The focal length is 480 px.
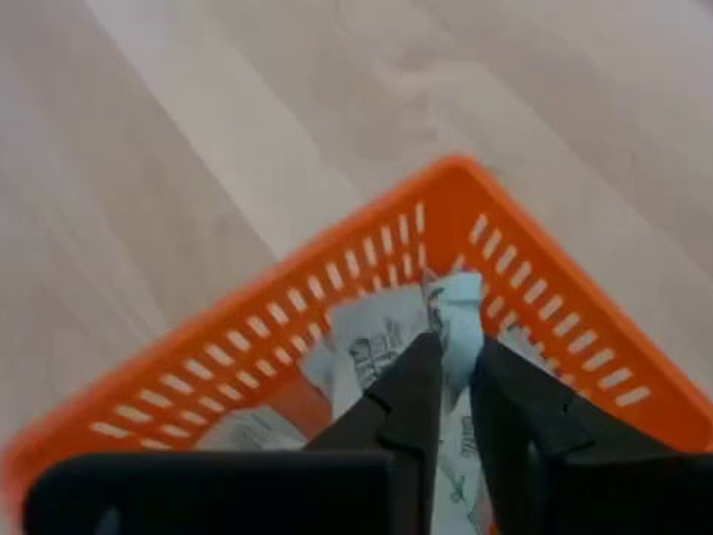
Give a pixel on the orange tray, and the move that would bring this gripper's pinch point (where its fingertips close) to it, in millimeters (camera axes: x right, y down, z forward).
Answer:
(551, 314), offset (40, -4, 38)

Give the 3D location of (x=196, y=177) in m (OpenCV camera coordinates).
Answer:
(-0.071, -0.040, 0.223)

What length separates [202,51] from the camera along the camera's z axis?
25.4cm

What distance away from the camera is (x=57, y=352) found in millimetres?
195

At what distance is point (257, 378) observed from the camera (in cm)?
16.5

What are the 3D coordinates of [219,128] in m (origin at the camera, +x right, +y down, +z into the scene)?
(-0.064, -0.065, 0.233)

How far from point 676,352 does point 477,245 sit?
0.095 meters

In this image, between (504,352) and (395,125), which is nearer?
(504,352)

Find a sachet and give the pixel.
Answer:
[458,303]

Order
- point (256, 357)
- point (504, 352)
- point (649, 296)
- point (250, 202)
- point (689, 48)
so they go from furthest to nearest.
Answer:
point (689, 48)
point (250, 202)
point (649, 296)
point (256, 357)
point (504, 352)

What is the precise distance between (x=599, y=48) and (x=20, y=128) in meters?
0.289

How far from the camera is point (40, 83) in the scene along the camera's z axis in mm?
250

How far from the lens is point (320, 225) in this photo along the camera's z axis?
209mm

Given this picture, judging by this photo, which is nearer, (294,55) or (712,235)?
(712,235)

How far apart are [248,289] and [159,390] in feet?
0.125

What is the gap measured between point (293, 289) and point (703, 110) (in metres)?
0.221

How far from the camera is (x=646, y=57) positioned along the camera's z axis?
235 millimetres

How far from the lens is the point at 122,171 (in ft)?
0.745

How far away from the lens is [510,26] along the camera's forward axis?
0.249 meters
